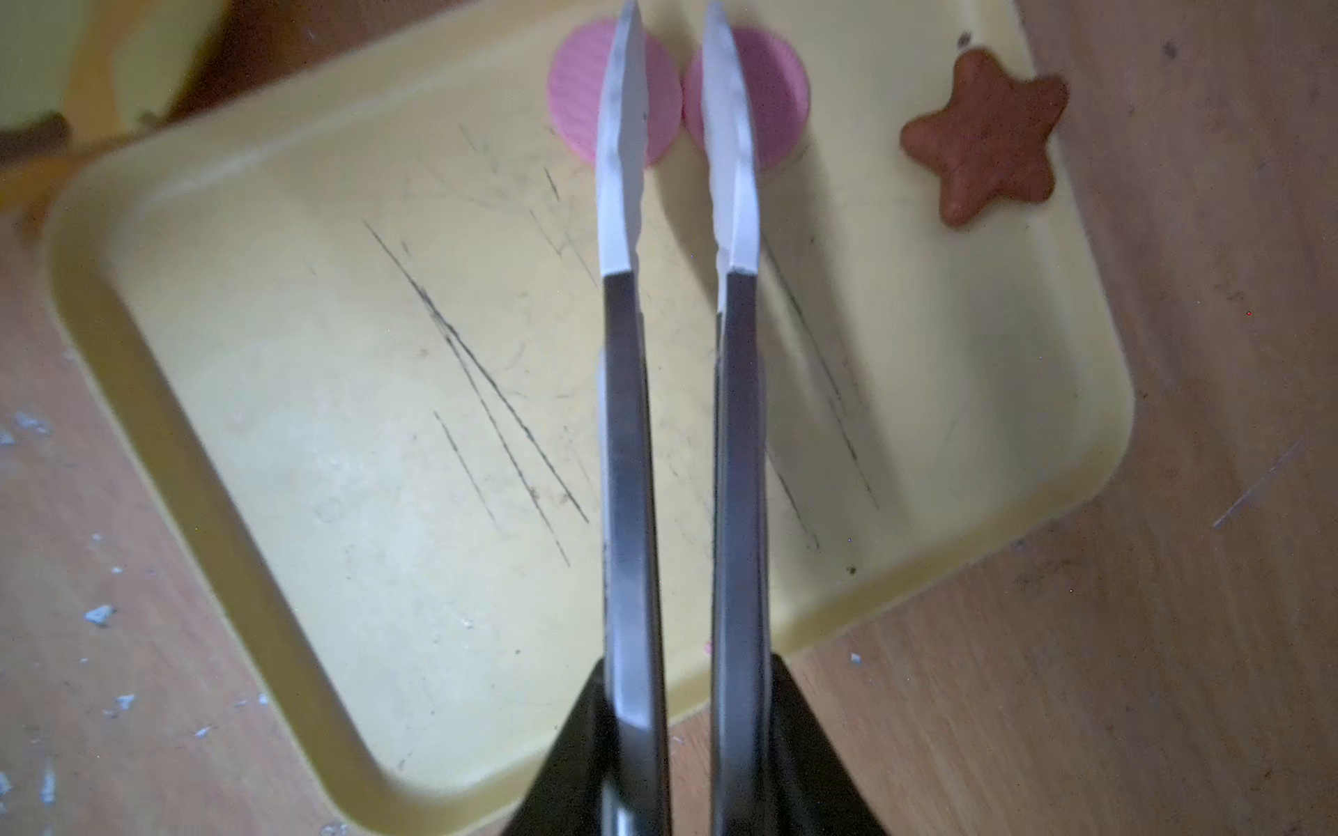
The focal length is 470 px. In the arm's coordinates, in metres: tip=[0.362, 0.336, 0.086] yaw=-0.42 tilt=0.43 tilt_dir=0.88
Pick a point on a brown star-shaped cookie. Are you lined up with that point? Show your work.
Brown star-shaped cookie: at (982, 141)
Going straight down, the gripper lands at: (680, 680)
Gap right in the picture: about 0.107 m
Gap up in the picture: about 0.133 m
Picture right, in the arm's axes = (cos(yaw), sin(yaw)) = (cos(-0.42), sin(-0.42)) = (0.913, -0.408)
Picture up, in the arm's axes = (-sin(yaw), cos(yaw)) = (0.408, 0.913)
Move = gap right * picture right + gap up * picture up = 0.107 * (0.913, -0.408) + 0.133 * (0.408, 0.913) = (0.152, 0.078) m
New position = tip + move = (0.362, 0.336) + (0.152, 0.078) = (0.514, 0.414) m
Length of the move = sqrt(0.152^2 + 0.078^2) = 0.171 m
Lined up (within 0.02 m)? 0.171 >= 0.02, so no
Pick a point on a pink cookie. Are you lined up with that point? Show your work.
Pink cookie: at (582, 53)
Going straight down, the gripper lands at: (680, 680)
Gap right in the picture: about -0.024 m
Gap up in the picture: about 0.155 m
Picture right, in the arm's axes = (cos(yaw), sin(yaw)) = (cos(-0.42), sin(-0.42)) = (0.913, -0.408)
Picture up, in the arm's axes = (-sin(yaw), cos(yaw)) = (0.408, 0.913)
Move = gap right * picture right + gap up * picture up = -0.024 * (0.913, -0.408) + 0.155 * (0.408, 0.913) = (0.041, 0.151) m
New position = tip + move = (0.362, 0.336) + (0.041, 0.151) = (0.403, 0.487) m
Length of the move = sqrt(0.041^2 + 0.151^2) = 0.156 m
Lined up (within 0.02 m)? 0.156 >= 0.02, so no
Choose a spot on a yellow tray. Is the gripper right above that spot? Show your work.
Yellow tray: at (327, 433)
Going straight down, the gripper lands at: (680, 680)
Gap right in the picture: about -0.107 m
Gap up in the picture: about 0.041 m
Picture right, in the arm's axes = (cos(yaw), sin(yaw)) = (cos(-0.42), sin(-0.42)) = (0.913, -0.408)
Picture up, in the arm's axes = (-sin(yaw), cos(yaw)) = (0.408, 0.913)
Move = gap right * picture right + gap up * picture up = -0.107 * (0.913, -0.408) + 0.041 * (0.408, 0.913) = (-0.081, 0.081) m
New position = tip + move = (0.362, 0.336) + (-0.081, 0.081) = (0.281, 0.417) m
Length of the move = sqrt((-0.081)^2 + 0.081^2) = 0.115 m
Lined up (within 0.02 m)? 0.115 >= 0.02, so no
